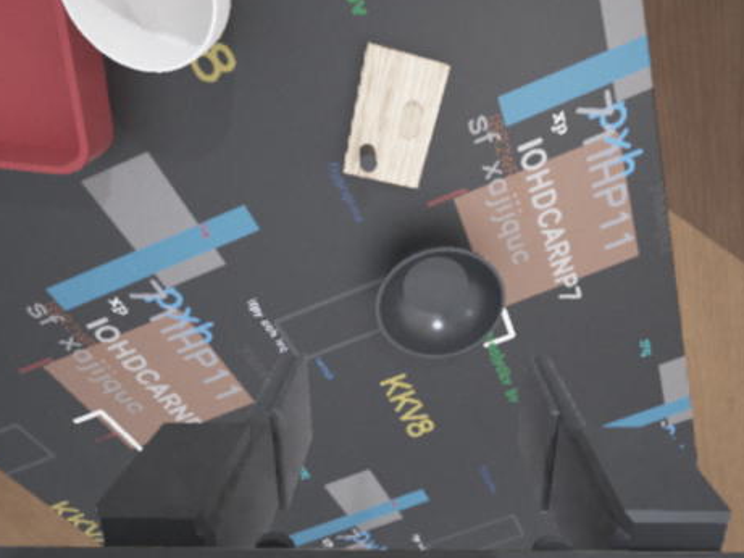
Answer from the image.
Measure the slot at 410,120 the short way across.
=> Approximately 1.5 centimeters.
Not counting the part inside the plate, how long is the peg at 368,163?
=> Approximately 2.9 centimeters.
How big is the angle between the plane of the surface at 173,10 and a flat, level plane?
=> Approximately 0 deg.
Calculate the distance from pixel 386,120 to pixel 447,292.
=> Approximately 15.8 centimeters.
